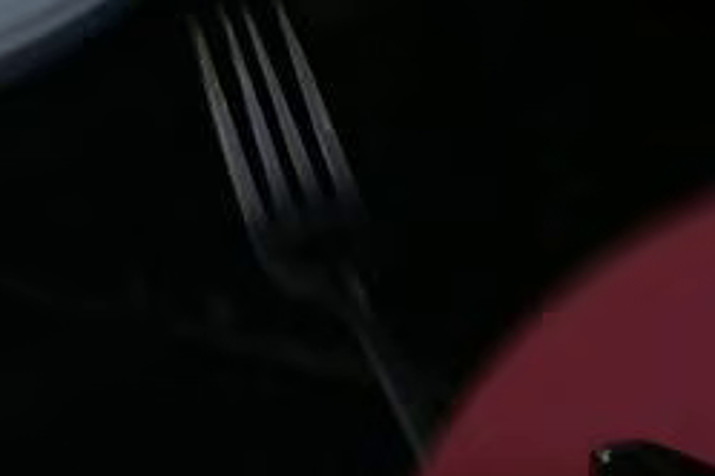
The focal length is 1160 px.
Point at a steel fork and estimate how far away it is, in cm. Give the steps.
Position in the image: (279, 144)
Endpoints: (257, 254), (363, 217)
Span in the image = sqrt((363 - 257)^2 + (254 - 217)^2) = 112 px
Real span ≈ 2.2 cm
Distance from the camera = focal length * real span / span in the image = 1160 * 2.2 / 112 = 22.8 cm
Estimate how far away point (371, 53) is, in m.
0.269
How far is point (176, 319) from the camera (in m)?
0.219
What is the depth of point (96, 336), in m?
0.220
